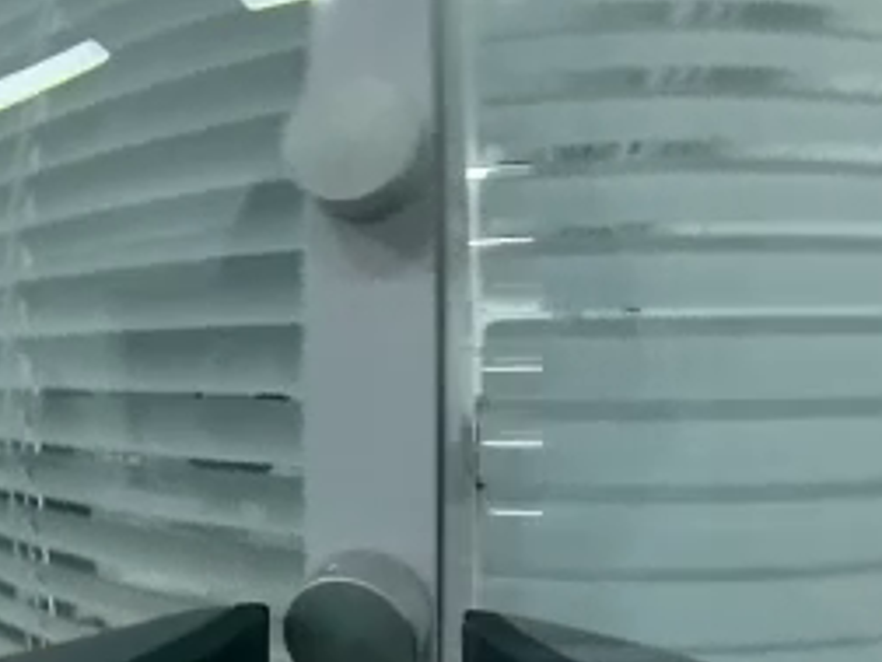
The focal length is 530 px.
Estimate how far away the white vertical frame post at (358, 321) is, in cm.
11.6
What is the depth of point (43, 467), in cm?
19.4
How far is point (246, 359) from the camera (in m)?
0.163
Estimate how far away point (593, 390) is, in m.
0.131
